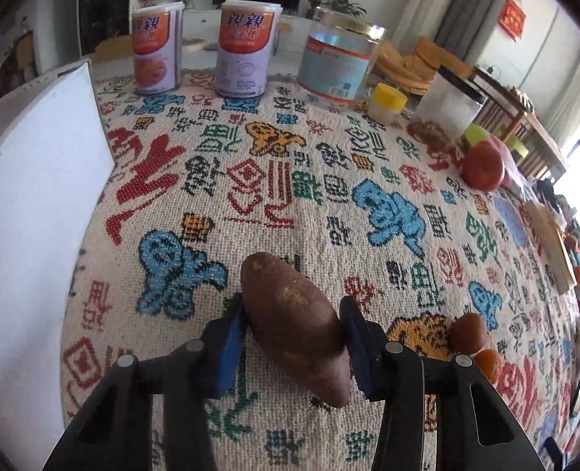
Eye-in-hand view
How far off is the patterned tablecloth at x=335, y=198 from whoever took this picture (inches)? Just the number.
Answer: 7.4
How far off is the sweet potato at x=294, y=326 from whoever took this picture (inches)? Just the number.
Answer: 3.6
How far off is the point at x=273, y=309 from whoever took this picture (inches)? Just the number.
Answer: 3.7
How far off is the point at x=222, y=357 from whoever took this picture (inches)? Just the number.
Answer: 2.7
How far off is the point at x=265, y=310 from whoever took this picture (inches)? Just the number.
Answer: 3.7
